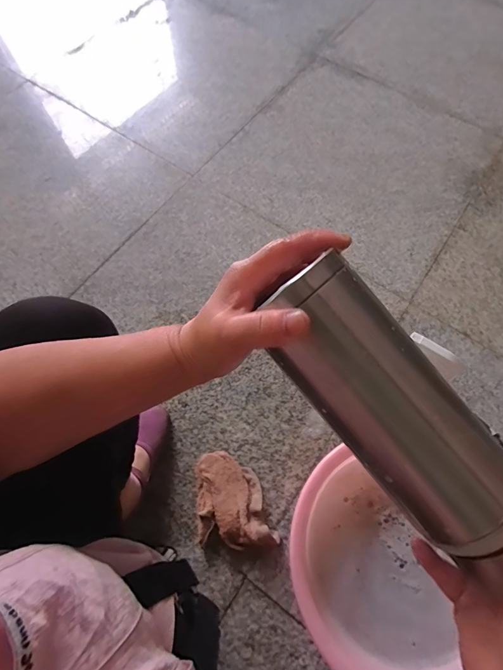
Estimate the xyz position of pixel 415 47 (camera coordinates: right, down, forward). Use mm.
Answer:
(533, -932, 1120)

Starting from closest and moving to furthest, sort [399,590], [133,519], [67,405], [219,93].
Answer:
[67,405] < [399,590] < [133,519] < [219,93]

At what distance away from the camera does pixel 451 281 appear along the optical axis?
31.32 inches

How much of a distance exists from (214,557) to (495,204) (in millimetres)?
994

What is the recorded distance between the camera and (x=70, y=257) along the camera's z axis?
82.7 centimetres

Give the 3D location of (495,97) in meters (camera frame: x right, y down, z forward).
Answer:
(0.722, -0.704, 1.022)

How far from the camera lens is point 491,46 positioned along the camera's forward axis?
1.121 meters

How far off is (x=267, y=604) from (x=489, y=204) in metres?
0.984

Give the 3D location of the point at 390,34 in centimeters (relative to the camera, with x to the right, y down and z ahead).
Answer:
(46.3, -99.8, 114.6)

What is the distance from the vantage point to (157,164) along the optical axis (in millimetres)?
924

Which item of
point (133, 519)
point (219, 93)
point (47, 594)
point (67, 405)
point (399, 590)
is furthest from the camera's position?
point (219, 93)

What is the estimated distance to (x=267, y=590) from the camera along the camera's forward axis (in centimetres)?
59.5

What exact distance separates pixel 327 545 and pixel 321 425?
0.622 feet

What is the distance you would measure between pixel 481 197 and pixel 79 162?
102.7 centimetres

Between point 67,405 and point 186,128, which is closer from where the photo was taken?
point 67,405

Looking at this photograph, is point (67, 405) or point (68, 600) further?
point (67, 405)

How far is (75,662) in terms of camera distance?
0.632 ft

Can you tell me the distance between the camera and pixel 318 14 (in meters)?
1.196

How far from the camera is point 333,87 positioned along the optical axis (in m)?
1.039

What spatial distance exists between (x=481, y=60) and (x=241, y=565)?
1.535m

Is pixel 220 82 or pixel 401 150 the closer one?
pixel 401 150

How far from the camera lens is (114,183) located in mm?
900

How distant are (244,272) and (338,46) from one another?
1296 mm
